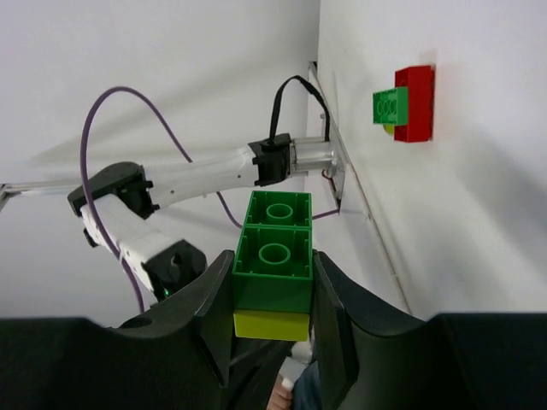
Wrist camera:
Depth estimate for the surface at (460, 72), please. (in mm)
246 mm
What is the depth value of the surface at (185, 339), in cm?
6.3 cm
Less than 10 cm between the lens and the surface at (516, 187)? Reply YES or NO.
NO
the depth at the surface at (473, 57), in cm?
23.0 cm
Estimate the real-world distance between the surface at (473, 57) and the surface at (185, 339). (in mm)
260 mm
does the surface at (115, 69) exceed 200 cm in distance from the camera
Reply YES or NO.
NO
